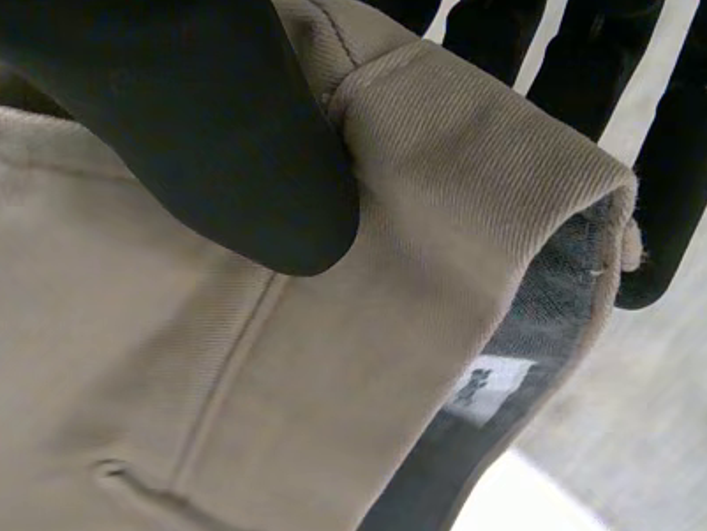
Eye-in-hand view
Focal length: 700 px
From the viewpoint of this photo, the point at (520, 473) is 0.689 m away.
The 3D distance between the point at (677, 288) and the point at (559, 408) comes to 0.162 m.
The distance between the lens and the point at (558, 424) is 0.668 m.
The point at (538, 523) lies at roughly 0.682 m from the camera.
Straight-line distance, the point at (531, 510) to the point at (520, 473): 0.039 m.
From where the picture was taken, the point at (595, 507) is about 0.652 m away.
